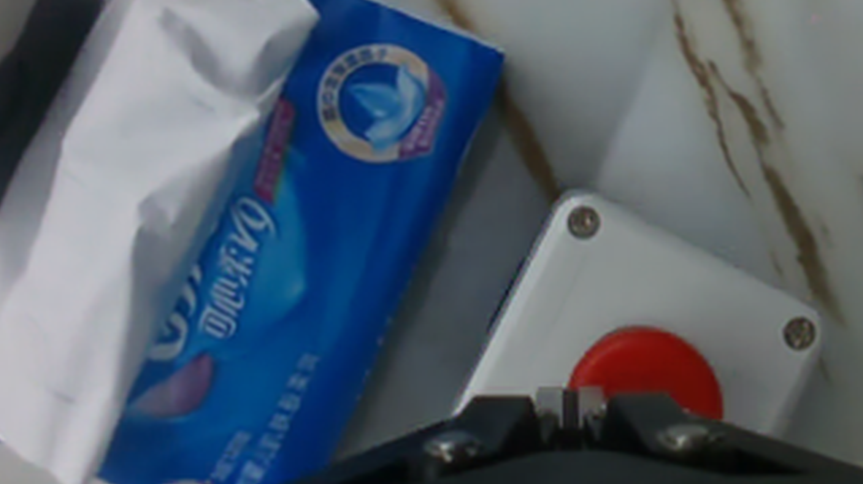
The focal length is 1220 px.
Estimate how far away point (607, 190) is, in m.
0.360
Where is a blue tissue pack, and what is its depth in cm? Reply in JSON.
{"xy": [328, 204], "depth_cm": 30.4}
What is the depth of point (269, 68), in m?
0.297
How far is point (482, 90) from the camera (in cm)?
31.8
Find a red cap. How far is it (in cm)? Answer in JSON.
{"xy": [642, 358], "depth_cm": 26.2}
